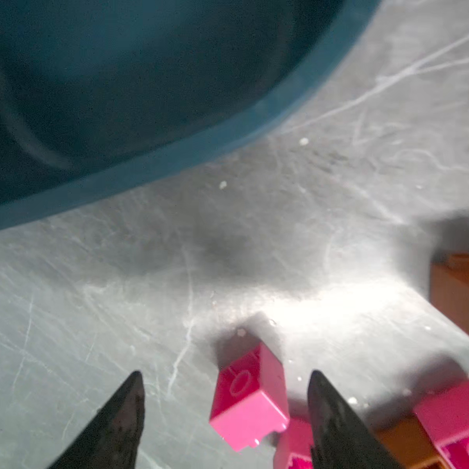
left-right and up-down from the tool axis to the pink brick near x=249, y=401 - right by 8 millimetres and down by 21 millimetres
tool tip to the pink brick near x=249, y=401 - 23 millimetres
